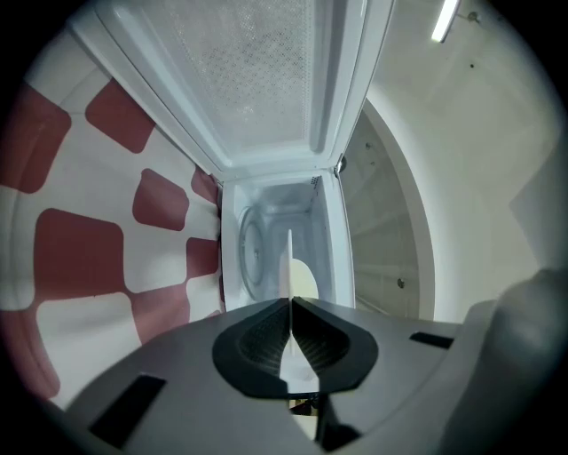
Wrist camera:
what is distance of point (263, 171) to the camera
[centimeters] 24 cm
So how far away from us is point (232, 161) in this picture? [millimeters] 208 mm
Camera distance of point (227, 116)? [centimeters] 13 cm
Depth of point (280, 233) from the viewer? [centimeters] 51 cm
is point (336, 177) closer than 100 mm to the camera no
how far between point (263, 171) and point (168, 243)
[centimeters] 20 cm
